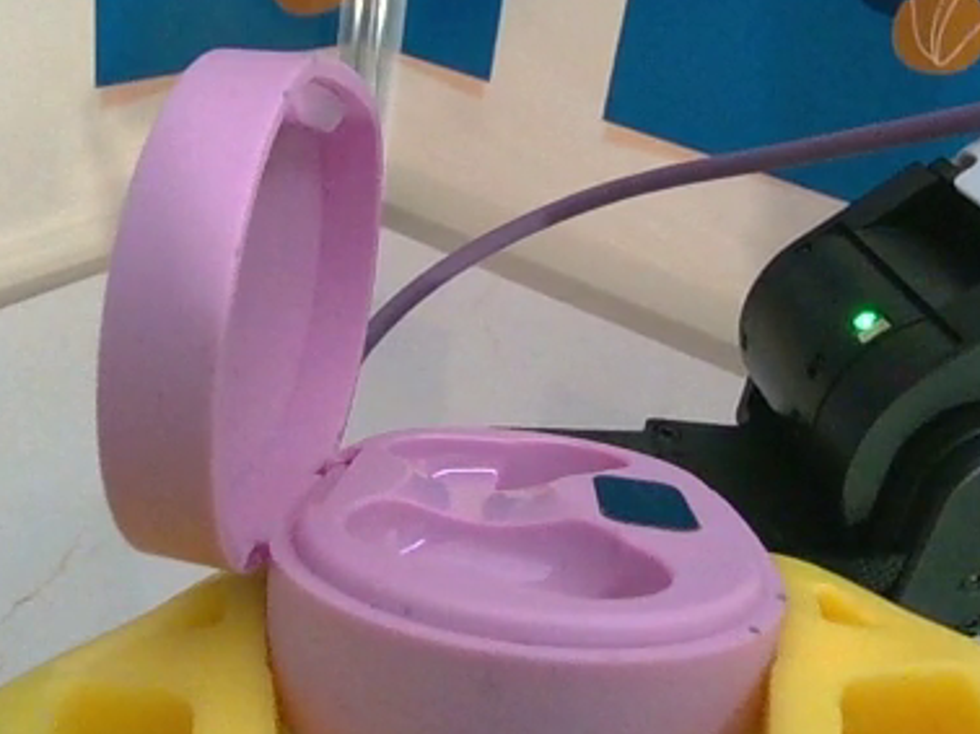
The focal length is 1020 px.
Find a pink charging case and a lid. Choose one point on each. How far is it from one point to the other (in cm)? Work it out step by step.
Pink charging case: pixel (525, 626), depth ≈ 6.1 cm
Lid: pixel (270, 348), depth ≈ 9.5 cm
Difference in the image plane ≈ 2.7 cm
Depth difference = 9.5 − 6.1 = 3.4 cm
Distance = √(difference in the image plane² + depth difference²) = √(2.7² + 3.4²) = 4.3 cm
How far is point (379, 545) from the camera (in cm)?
7.2
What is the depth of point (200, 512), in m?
0.064
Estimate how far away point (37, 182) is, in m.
0.690
